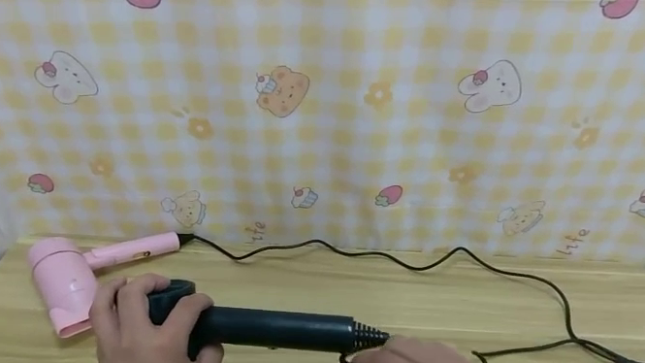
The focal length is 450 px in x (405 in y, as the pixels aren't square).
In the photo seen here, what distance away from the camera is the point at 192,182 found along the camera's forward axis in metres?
0.632

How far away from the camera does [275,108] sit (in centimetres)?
56.3

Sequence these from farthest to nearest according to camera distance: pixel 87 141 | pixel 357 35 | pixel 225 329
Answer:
pixel 87 141 > pixel 357 35 > pixel 225 329

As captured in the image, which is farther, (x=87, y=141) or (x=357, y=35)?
(x=87, y=141)

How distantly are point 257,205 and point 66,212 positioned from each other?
0.957ft

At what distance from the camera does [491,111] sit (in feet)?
1.902

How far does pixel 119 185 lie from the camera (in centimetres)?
63.4

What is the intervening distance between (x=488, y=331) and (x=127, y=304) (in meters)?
0.464

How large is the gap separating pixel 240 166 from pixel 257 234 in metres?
0.138

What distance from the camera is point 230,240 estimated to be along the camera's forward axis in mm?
698

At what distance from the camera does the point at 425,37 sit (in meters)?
0.523

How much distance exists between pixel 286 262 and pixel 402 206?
0.643 feet

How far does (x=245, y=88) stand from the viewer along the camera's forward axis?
54.7 cm

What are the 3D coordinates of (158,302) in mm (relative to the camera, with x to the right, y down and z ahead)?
(-132, 108, 350)

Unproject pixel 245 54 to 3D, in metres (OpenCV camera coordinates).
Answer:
(-0.088, -0.159, 0.521)

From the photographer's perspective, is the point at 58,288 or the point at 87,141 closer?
the point at 58,288

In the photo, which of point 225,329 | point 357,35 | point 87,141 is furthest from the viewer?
point 87,141

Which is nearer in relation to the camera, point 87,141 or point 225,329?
point 225,329

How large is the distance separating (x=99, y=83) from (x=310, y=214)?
1.113 ft

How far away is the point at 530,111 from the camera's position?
0.582 meters

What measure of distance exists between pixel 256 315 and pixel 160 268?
1.109 feet

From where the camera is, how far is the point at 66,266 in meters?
0.547

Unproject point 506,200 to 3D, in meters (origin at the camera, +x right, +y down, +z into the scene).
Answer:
(0.264, 0.032, 0.671)
